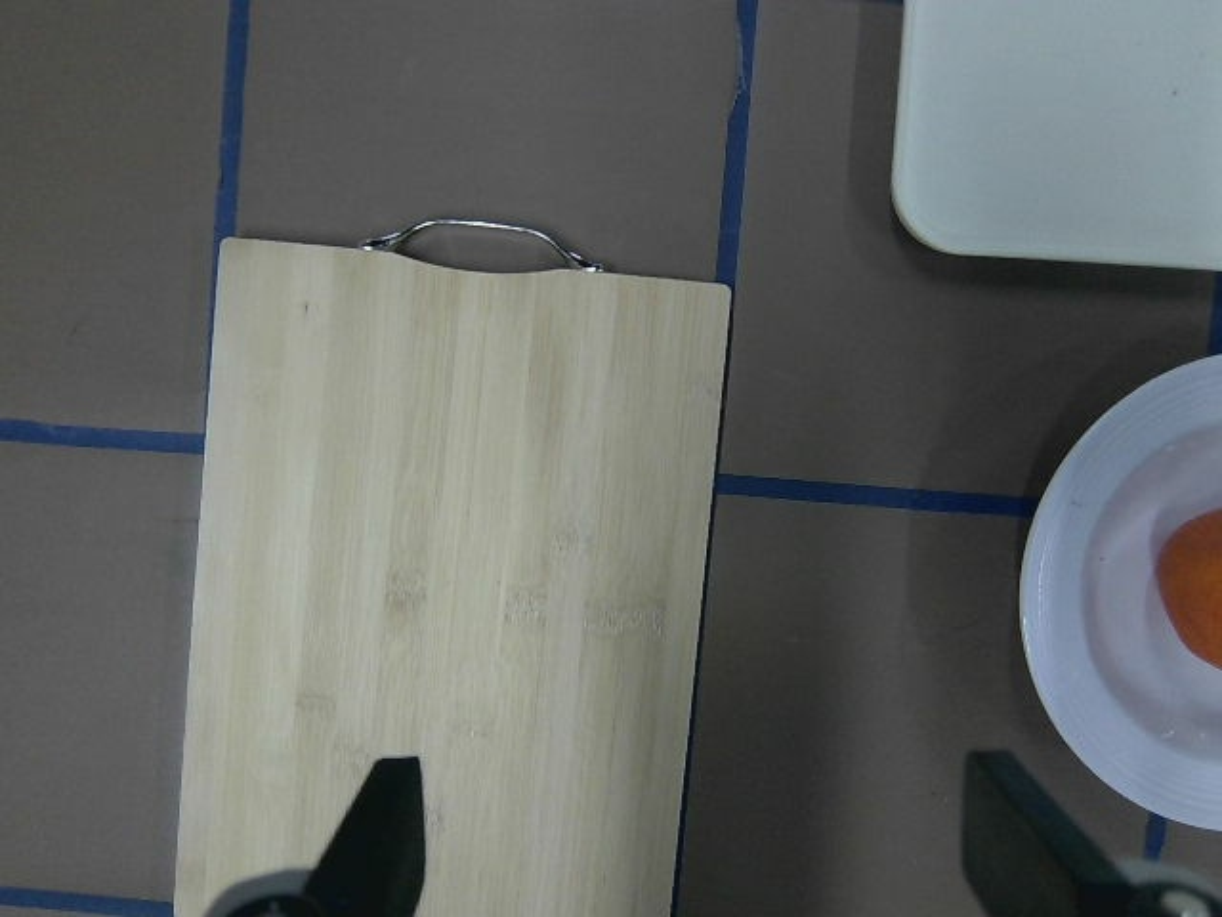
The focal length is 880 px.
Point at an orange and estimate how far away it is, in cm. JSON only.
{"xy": [1190, 558], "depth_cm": 40.1}
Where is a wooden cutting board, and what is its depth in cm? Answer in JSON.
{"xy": [461, 459], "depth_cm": 41.7}
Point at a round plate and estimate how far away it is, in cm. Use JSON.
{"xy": [1131, 698], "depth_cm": 41.3}
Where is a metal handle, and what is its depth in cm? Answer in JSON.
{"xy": [388, 243], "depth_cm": 41.7}
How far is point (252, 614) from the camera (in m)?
0.420
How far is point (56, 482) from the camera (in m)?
0.427
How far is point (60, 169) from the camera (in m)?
0.418
